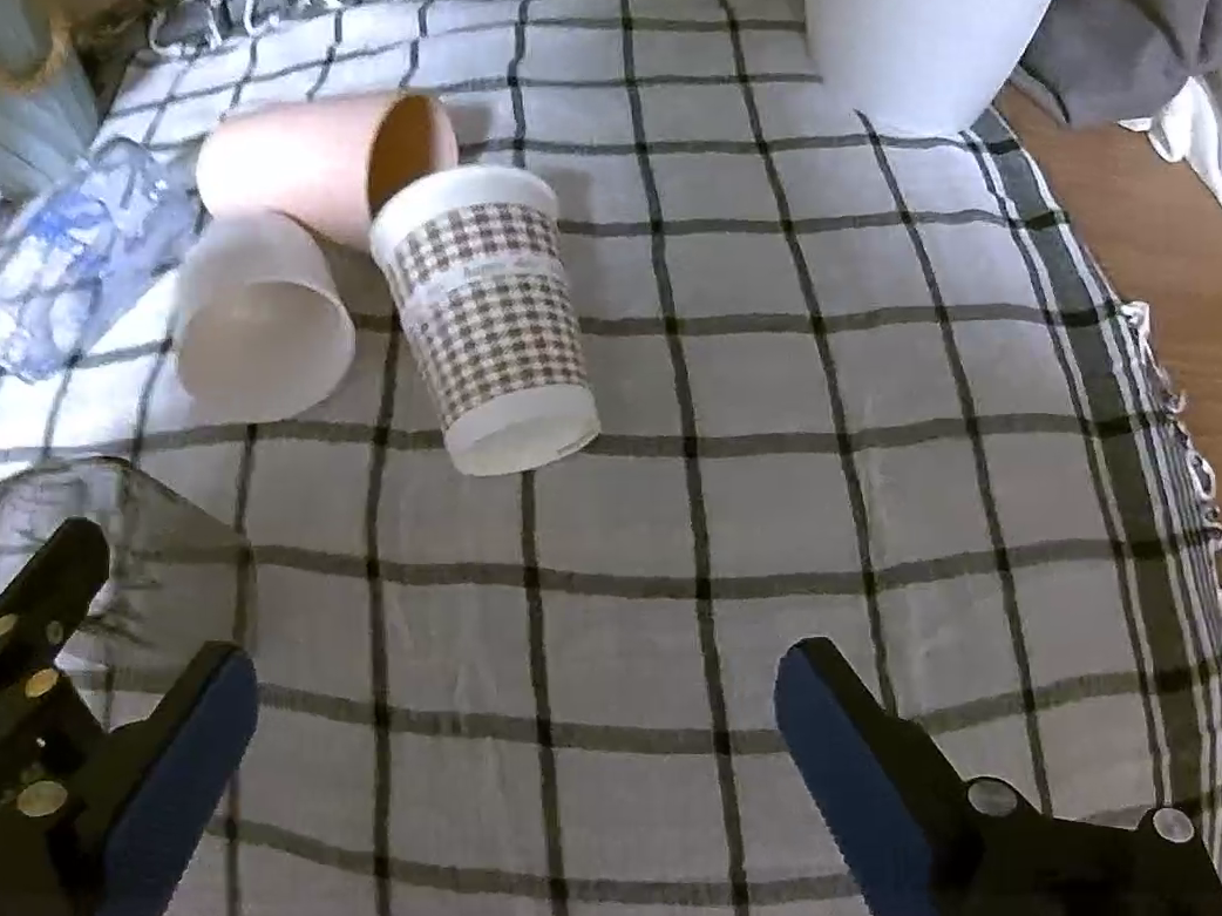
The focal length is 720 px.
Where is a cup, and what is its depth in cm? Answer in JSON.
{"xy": [468, 256], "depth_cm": 22.8}
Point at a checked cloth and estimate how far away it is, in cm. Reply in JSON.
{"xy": [520, 848], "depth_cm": 20.7}
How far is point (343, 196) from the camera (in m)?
0.26
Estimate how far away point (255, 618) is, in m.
0.25
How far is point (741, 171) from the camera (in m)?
0.31
